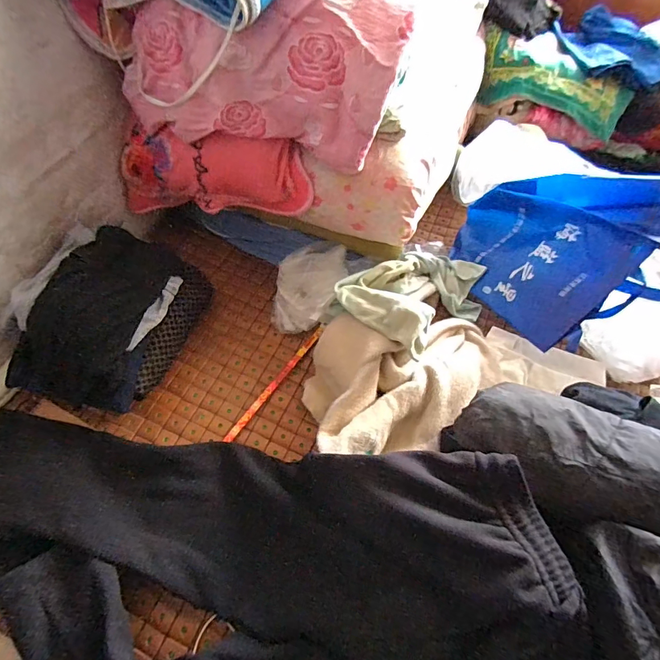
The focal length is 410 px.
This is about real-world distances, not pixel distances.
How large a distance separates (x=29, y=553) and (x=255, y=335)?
0.516m

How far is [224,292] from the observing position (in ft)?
3.031

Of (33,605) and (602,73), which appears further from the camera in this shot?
(602,73)

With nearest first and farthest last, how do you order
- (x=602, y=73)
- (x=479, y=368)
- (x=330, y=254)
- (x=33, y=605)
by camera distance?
1. (x=33, y=605)
2. (x=479, y=368)
3. (x=330, y=254)
4. (x=602, y=73)

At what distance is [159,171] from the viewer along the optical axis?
2.764ft

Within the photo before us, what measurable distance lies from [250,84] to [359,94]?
185 millimetres

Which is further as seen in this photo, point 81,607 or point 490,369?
point 490,369

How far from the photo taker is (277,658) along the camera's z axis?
1.765 ft

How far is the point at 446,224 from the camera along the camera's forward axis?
1.099m

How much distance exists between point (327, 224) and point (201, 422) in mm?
459

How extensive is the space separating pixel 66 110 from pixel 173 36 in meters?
0.272

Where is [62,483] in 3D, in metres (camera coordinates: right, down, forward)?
(-0.423, 0.243, 0.624)

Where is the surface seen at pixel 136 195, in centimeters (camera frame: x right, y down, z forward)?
(-42.8, -29.6, 90.5)

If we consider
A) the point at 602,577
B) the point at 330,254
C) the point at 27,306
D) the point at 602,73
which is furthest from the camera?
the point at 602,73

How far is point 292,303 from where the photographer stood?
87.2 centimetres

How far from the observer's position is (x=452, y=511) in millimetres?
542

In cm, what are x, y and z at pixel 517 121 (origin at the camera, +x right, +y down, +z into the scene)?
(49.7, -55.4, 114.5)

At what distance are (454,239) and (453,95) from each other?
0.340m

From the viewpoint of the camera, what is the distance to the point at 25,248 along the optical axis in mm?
736

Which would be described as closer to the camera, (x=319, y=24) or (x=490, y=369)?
(x=319, y=24)

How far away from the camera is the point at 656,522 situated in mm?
515

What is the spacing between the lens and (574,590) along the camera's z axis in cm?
46.1

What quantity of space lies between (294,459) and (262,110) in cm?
60.7
